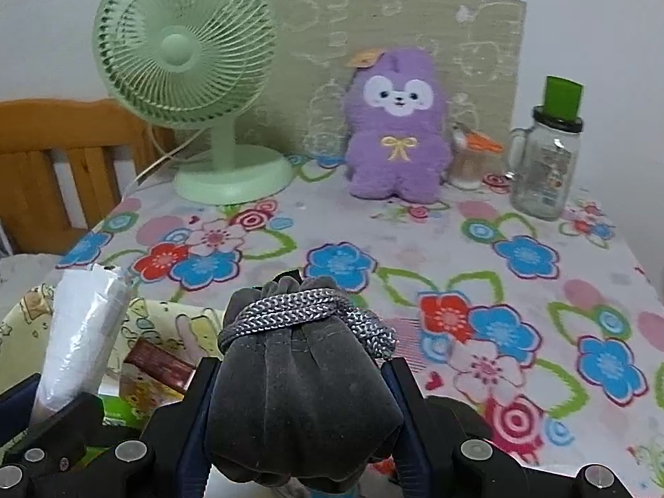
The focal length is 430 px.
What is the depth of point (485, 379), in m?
0.30
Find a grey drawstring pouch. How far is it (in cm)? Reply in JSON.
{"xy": [303, 410], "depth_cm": 9.2}
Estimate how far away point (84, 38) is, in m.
0.61
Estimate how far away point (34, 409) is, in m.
0.14
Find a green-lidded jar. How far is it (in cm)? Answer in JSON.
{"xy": [547, 162], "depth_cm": 46.8}
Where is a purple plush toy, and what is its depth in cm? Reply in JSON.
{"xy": [399, 134], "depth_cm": 50.9}
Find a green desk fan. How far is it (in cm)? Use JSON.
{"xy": [196, 65], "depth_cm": 40.3}
